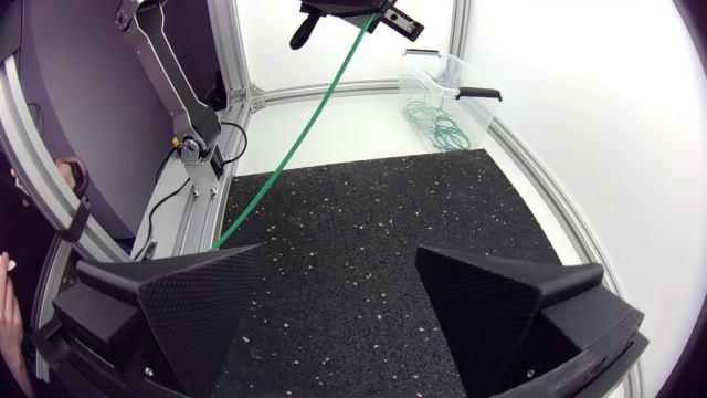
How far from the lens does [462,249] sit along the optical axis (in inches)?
14.21

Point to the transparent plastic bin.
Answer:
(436, 71)

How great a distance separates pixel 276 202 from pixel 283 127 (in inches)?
11.17

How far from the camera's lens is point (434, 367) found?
0.786 ft

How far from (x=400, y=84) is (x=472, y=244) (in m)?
0.471

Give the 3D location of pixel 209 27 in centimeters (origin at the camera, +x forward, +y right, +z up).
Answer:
(196.7, -140.1, 167.2)

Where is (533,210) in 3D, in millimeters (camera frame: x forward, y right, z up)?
(419, 402, -51)

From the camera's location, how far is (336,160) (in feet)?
1.785

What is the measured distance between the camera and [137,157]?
1.334 meters

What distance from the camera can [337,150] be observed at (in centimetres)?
56.9

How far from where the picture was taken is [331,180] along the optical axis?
482mm

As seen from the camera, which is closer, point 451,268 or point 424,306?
point 451,268

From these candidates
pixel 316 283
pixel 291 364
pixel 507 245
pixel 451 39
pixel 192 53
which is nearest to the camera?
pixel 291 364

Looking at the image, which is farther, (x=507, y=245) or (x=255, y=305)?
(x=507, y=245)

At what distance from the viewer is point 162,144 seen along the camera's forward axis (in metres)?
1.655

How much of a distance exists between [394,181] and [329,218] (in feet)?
0.485

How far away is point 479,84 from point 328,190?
447mm

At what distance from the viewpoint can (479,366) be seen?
0.051m
